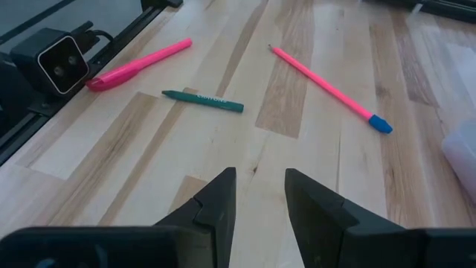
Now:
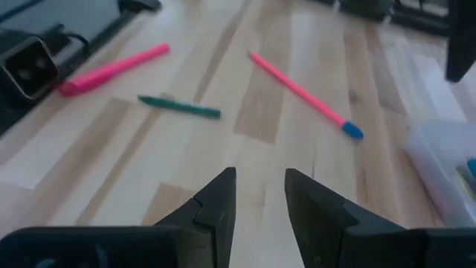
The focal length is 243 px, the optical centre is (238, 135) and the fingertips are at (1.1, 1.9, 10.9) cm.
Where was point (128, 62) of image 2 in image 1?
[152, 57]
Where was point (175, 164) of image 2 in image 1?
[199, 157]
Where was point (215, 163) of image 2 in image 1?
[237, 157]
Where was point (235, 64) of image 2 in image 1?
[257, 58]
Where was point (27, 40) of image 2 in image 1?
[59, 38]
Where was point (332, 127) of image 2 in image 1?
[358, 121]
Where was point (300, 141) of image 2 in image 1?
[324, 135]
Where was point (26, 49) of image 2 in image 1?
[58, 46]
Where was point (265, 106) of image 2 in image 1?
[287, 99]
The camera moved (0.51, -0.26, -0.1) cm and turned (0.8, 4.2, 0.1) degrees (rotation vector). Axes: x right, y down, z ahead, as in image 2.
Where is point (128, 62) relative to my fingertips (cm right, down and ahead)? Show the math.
Same point in image 1: (152, 57)
Lens distortion: small
Corrected for the turn = (152, 57) rotated by (-0.8, -4.2, -0.1) degrees = (132, 59)
Shift in x = 132 − 128 = 4 px, too small to triangulate
Estimated depth ≈ 28.0 cm
Right of the camera ≈ -12.8 cm
Down from the camera ≈ -8.6 cm
From the fingertips = (right, down, depth) − fingertips = (-12.8, -8.6, 28.0) − (1.1, 1.9, 10.9) = (-13.9, -10.5, 17.1) cm
Would closing now pinch that exact spot? no
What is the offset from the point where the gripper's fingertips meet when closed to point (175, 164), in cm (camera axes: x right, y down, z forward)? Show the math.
Same point in image 1: (199, 157)
Lens distortion: small
Corrected for the turn = (199, 157) rotated by (-0.8, -4.2, -0.1) degrees = (180, 161)
Shift in x = 180 − 175 = 5 px, too small to triangulate
Estimated depth ≈ 21.9 cm
Right of the camera = (x − centre x) × depth / focal length = (175 − 238) × 21.9 / 243 = -5.7 cm
Down from the camera = (y − centre y) × depth / focal length = (164 − 135) × 21.9 / 243 = 2.6 cm
From the fingertips = (right, down, depth) − fingertips = (-5.7, 2.6, 21.9) − (1.1, 1.9, 10.9) = (-6.8, 0.7, 11.0) cm
Would closing now pinch that exact spot? no
